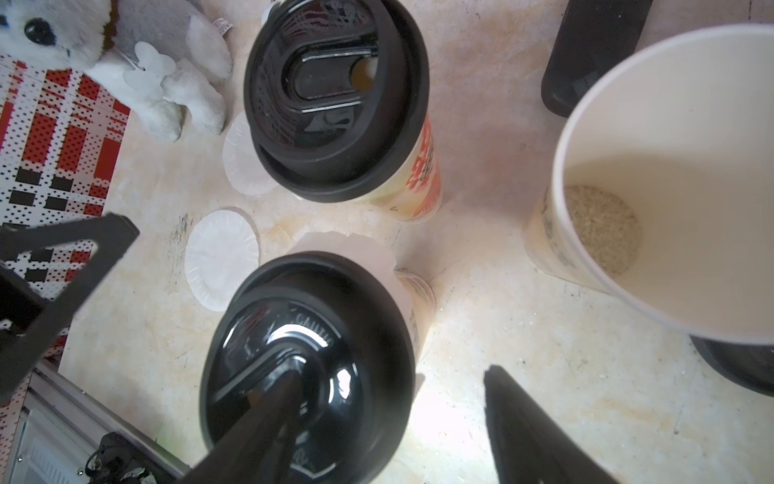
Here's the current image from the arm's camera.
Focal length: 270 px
If someone said the camera shows the plush dog at (84, 36) on the gripper's left, would you disagree or agree? Answer: Agree.
When shrinking the frame from the left edge only, which survives the crop longest, the black lid at (313, 318) or the uncovered cup at (667, 138)? Answer: The uncovered cup.
If the picture loses rows of pixels from its top, does the plush dog at (84, 36) outlast the uncovered cup at (667, 138)? Answer: No.
After an up-down flip of the picture, where would the plush dog at (84, 36) sit relative to the uncovered cup at (667, 138): right or left? Answer: Left.
Does the plush dog at (84, 36) fail to be nearer the camera than the uncovered cup at (667, 138)? Answer: Yes.
